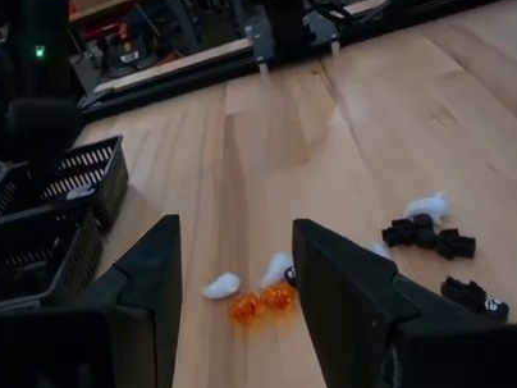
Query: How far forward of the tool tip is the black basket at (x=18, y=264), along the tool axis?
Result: 10.0 in
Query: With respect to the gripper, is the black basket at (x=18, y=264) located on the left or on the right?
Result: left
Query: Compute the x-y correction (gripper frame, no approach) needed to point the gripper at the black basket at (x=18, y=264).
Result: left by 8.4 in; down by 6.8 in
